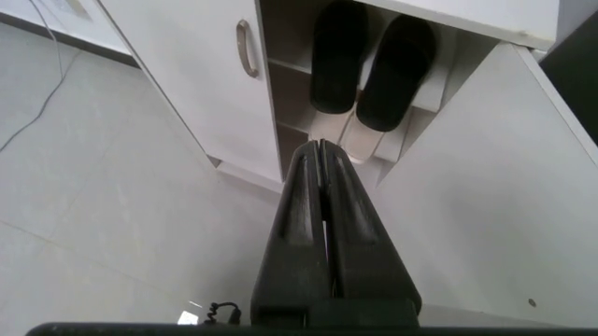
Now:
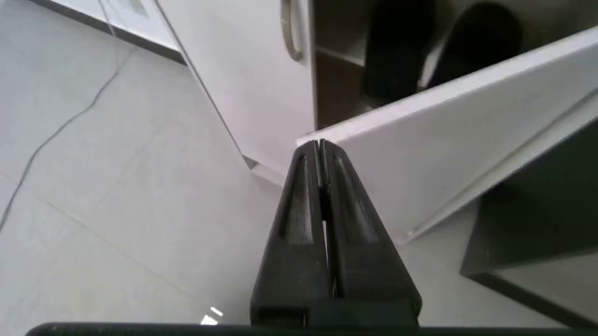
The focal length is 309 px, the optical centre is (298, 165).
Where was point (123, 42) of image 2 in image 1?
[66, 46]
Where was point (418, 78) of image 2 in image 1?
[357, 83]
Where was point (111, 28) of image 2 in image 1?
[51, 32]
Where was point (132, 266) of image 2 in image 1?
[106, 273]
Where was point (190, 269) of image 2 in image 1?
[166, 268]
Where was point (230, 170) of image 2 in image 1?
[195, 170]
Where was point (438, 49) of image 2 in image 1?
[372, 56]
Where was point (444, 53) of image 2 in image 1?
[377, 60]
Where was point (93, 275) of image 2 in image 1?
[66, 288]
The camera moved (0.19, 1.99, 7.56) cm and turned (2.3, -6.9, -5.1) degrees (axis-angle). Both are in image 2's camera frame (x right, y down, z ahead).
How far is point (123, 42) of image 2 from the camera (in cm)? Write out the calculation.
Match in image 1: (66, 46)
Lens distortion: small
With the camera's turn undone = (66, 46) rotated by (-2.3, 6.9, 5.1) degrees = (132, 52)
Disparity in y = 52 - 42 = 10 px
Pixels from centre = 52 - 165 = -113 px
Depth = (focal length * move down - pixels from centre * move ahead) / disparity = (309 * 1.99 - (-113) * 7.56) / 10 = (614.91 - (-854.28)) / 10 = 1469.19 / 10 = 146.9 cm
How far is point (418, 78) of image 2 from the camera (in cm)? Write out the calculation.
Match in image 1: (357, 83)
Lens distortion: small
With the camera's turn undone = (357, 83) rotated by (-2.3, 6.9, 5.1) degrees = (403, 101)
Disparity in y = 101 - 78 = 23 px
Pixels from centre = 101 - 165 = -64 px
Depth = (focal length * move down - pixels from centre * move ahead) / disparity = (309 * 1.99 - (-64) * 7.56) / 23 = (614.91 - (-483.84)) / 23 = 1098.75 / 23 = 47.8 cm
